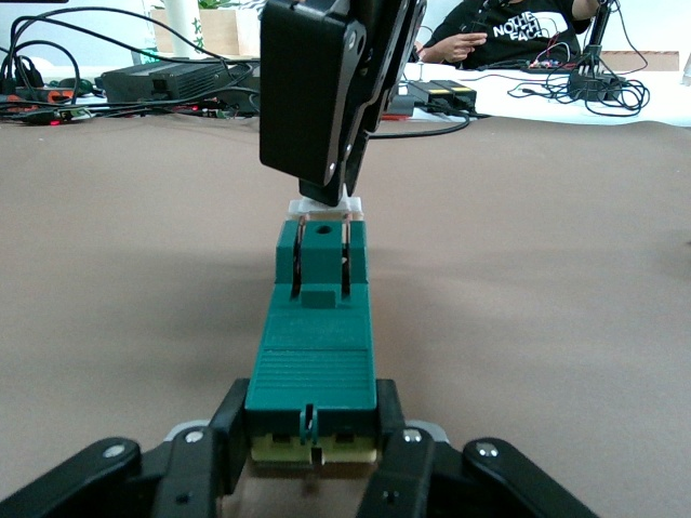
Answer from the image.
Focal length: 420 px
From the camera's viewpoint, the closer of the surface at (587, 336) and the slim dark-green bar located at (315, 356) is the slim dark-green bar located at (315, 356).
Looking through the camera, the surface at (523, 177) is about 39.9cm away.
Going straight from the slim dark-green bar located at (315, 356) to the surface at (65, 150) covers 47.0cm.
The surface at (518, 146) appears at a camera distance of 48.9cm.
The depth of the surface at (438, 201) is 34.8cm.
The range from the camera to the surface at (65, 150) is 47.3cm.
